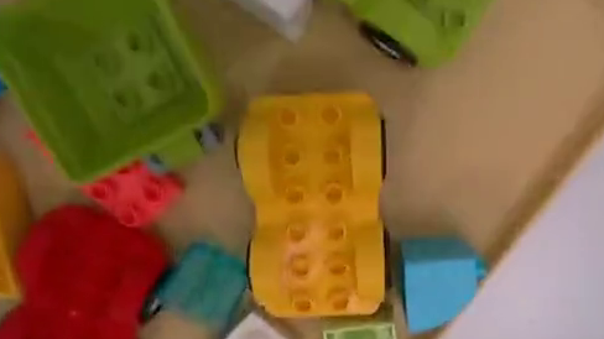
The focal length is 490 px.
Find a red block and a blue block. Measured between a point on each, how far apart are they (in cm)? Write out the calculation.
Red block: pixel (88, 270), depth ≈ 21.8 cm
Blue block: pixel (443, 270), depth ≈ 20.2 cm
Offset in the image plane ≈ 15.8 cm
Depth offset = 21.8 - 20.2 = 1.6 cm
Straight-line distance = √(offset in the image plane² + depth offset²) = √(15.8² + 1.6²) = 15.9 cm
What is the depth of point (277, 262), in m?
0.206
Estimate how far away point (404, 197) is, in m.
0.227
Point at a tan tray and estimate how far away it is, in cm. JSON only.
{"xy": [487, 130], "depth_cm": 21.8}
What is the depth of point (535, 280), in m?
0.237
